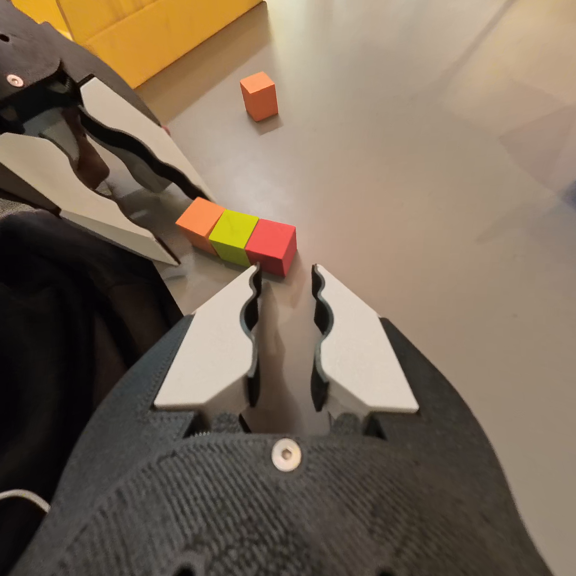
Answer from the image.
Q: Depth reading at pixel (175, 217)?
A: around 199 mm
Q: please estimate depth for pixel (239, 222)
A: around 158 mm
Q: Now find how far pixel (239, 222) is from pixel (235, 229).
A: around 6 mm
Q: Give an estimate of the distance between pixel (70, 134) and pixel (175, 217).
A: around 76 mm
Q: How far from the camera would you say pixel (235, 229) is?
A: around 156 mm
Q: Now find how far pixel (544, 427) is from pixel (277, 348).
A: around 142 mm
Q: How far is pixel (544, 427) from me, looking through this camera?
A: around 122 mm
